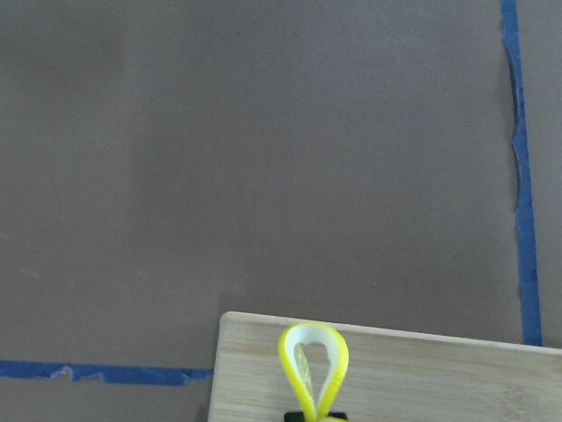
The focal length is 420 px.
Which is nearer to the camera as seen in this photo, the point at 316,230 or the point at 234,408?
the point at 234,408

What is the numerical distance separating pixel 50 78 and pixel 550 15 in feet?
1.09

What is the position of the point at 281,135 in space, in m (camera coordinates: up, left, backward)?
(0.048, 0.000, -0.266)

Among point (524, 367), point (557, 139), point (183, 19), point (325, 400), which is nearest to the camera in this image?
point (325, 400)

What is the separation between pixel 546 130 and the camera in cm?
25.4

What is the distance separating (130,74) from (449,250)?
0.23 m

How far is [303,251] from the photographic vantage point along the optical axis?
0.826ft

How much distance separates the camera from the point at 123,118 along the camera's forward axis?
0.903 ft

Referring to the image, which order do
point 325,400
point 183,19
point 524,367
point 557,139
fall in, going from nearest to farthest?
point 325,400
point 524,367
point 557,139
point 183,19

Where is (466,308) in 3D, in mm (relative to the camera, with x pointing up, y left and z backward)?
(-55, -106, -239)

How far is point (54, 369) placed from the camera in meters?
0.25

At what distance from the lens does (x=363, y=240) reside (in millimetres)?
250

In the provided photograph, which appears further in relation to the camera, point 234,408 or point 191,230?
point 191,230

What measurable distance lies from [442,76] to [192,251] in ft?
0.63

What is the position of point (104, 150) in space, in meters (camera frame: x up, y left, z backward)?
(0.039, 0.115, -0.272)

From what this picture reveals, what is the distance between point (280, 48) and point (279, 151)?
0.07m

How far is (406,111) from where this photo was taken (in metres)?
0.26

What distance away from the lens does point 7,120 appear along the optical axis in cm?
28.1

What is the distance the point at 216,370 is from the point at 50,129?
0.19 metres

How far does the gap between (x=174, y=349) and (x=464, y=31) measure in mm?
268

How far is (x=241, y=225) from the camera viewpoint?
0.26 m

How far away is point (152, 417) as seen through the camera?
0.24 m

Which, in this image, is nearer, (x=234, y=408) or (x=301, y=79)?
(x=234, y=408)
